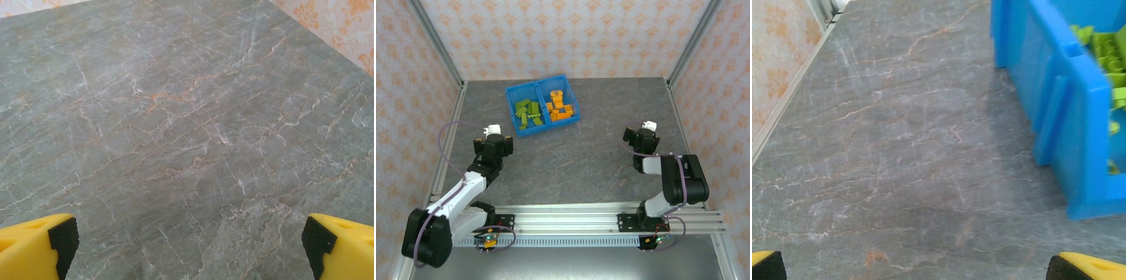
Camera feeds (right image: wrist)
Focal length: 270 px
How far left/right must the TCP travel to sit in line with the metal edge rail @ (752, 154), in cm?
Left: 19.4 cm.
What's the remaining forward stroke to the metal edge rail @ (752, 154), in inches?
About 8.7 in.
